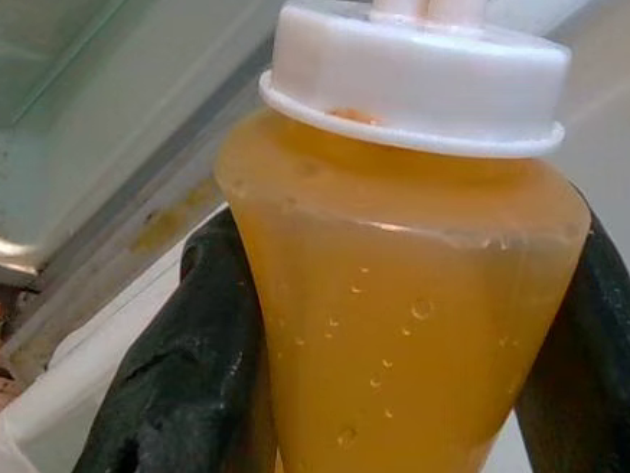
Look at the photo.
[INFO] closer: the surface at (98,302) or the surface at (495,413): surface at (495,413)
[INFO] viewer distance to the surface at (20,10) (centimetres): 29.1
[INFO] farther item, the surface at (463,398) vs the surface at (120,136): surface at (120,136)
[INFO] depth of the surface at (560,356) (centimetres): 6.7
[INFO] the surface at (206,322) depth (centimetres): 6.2
